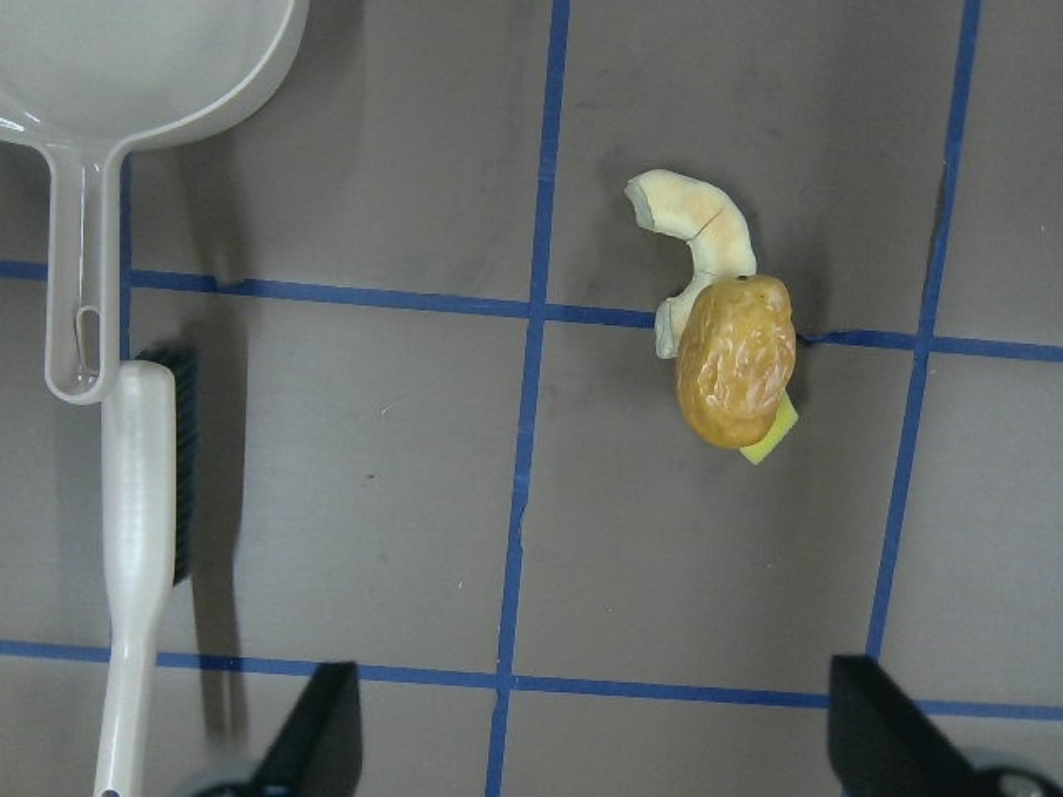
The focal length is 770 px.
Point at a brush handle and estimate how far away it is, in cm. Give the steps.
Position in the image: (138, 405)
Endpoints: (107, 579), (171, 580)
Size in pixels = √((171 - 107)² + (580 - 579)²) = 64 px
Actual size ≈ 3.4 cm
Depth = focal length × actual size / size in pixels = 770 × 3.4 / 64 = 40.9 cm
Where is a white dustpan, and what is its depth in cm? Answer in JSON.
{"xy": [105, 78], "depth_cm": 42.8}
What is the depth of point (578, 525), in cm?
47.8
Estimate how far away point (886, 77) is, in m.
0.442
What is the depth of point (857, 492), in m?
0.480
